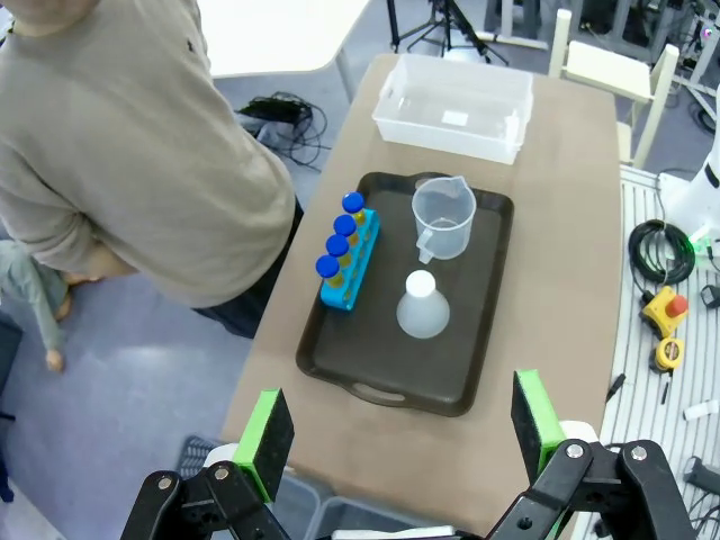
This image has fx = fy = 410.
Q: What is the direct line distance between point column 561, row 338 and the tubes seen at column 344, row 242 (mm)?
A: 380 mm
Q: What is the direct line distance between point column 662, row 230 and point column 39, row 401 (mm)?
A: 2867 mm
Q: What is the direct line distance between point column 240, row 25 and point column 188, row 440 (mm)?
A: 1241 mm
